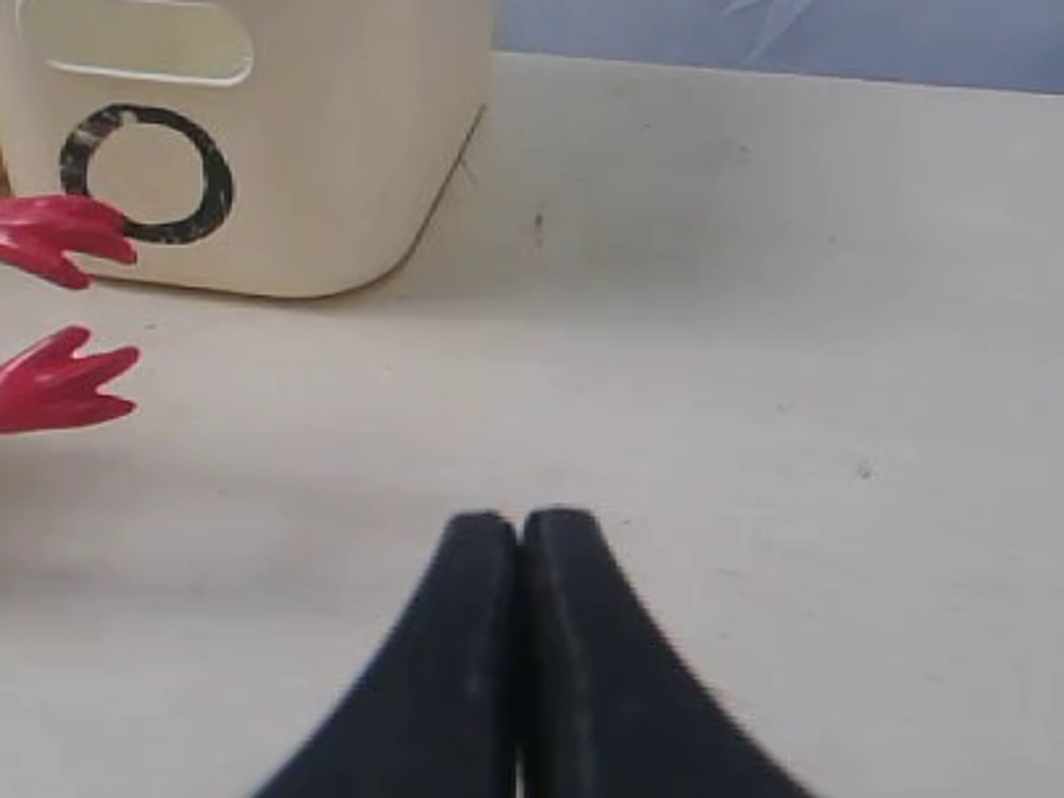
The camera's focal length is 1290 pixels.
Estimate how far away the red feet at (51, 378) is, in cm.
33.3
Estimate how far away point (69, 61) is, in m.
0.458
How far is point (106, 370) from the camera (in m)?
0.338
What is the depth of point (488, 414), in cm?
43.6
